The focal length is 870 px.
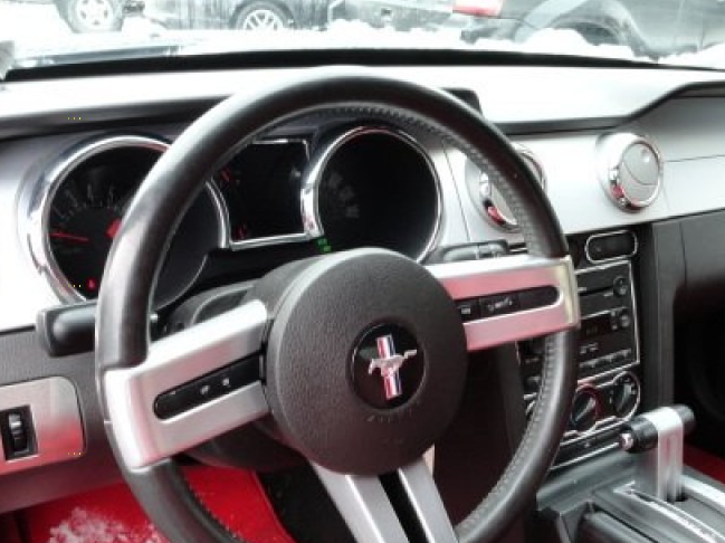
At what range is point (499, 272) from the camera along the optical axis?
1.00m

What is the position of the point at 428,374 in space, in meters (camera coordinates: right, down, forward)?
(0.07, 0.11, 0.89)

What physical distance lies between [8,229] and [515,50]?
114cm

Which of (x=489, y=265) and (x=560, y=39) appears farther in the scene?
(x=560, y=39)

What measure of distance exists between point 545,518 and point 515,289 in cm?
60

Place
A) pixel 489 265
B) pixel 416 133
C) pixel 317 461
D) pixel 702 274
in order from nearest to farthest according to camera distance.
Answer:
pixel 317 461 → pixel 489 265 → pixel 416 133 → pixel 702 274

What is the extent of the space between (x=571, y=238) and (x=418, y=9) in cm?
61

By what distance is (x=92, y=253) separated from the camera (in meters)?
1.19

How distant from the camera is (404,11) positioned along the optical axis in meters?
1.75

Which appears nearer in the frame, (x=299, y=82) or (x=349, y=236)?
(x=299, y=82)

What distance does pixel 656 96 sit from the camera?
155cm

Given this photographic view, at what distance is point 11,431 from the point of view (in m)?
1.08

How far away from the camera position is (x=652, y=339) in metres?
1.60

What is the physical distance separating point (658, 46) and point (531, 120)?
79 cm

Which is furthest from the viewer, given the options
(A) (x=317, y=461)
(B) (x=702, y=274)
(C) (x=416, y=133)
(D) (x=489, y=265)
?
(B) (x=702, y=274)

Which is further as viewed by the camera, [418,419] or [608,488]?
[608,488]

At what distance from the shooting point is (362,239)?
1.39m

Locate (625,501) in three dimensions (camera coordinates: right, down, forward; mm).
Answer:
(432, 377, 1389)

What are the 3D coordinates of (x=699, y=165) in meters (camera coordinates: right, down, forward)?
(0.67, -0.21, 1.70)

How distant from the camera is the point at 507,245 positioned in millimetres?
1366

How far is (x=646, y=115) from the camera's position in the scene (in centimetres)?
160

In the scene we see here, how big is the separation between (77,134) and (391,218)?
51 cm

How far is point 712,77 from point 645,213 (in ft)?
1.13
